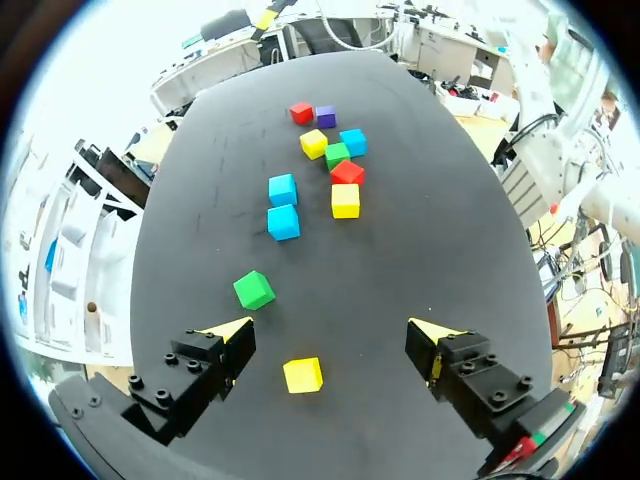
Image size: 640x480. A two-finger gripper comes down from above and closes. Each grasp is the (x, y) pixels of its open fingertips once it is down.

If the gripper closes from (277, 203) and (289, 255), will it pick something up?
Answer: No

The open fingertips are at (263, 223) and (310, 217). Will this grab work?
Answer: Yes

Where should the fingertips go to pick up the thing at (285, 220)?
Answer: [[266, 231], [308, 221]]

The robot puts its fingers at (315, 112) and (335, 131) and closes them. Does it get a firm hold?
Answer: No

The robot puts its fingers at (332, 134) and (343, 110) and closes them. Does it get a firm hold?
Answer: No

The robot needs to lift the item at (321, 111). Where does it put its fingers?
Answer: [[312, 123], [341, 119]]

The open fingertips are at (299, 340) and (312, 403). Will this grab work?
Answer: Yes

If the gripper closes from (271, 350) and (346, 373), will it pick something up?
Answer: Yes

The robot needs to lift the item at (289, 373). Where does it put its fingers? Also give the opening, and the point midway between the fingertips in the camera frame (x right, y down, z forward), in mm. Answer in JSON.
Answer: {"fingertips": [[283, 375], [330, 369]], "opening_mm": 52, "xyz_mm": [-24, 133, 189]}

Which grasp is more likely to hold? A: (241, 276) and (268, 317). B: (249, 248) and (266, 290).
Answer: A

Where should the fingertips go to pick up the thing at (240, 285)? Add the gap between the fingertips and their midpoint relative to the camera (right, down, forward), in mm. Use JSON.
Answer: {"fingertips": [[243, 268], [273, 321]], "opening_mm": 75, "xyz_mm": [-83, 56, 226]}

